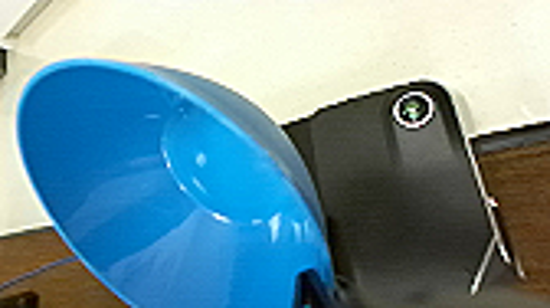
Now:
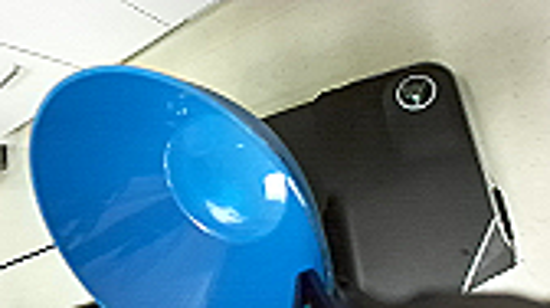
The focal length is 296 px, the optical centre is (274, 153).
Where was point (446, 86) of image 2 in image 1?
[443, 104]
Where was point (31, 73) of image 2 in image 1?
hidden
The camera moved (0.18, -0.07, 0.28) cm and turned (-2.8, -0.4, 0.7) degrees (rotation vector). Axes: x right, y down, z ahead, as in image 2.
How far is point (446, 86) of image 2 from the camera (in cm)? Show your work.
Match in image 1: (443, 104)
Lens distortion: small
Without the rotation = (443, 104) rotated by (2.8, 0.4, -0.7) degrees = (447, 87)
Shift in x = 447 - 446 = 1 px, too small to triangulate
Depth by eye ~ 42.4 cm
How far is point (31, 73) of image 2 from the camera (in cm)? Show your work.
Match in image 1: hidden, so can't triangulate
Depth by eye ~ 120.9 cm
